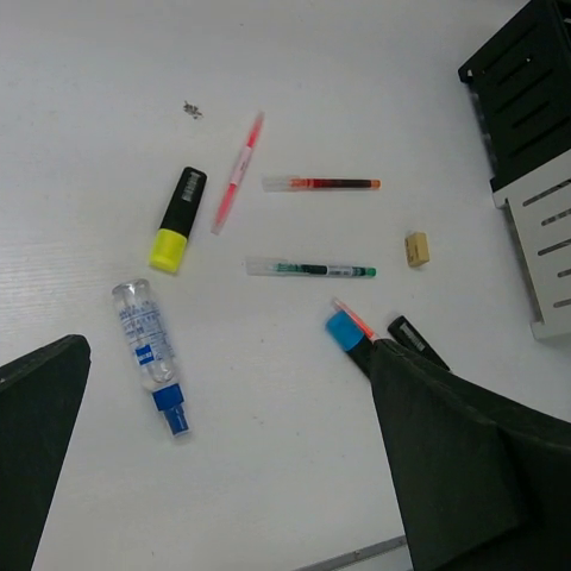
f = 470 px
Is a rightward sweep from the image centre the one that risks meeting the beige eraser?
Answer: Yes
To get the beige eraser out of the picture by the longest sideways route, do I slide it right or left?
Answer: Left
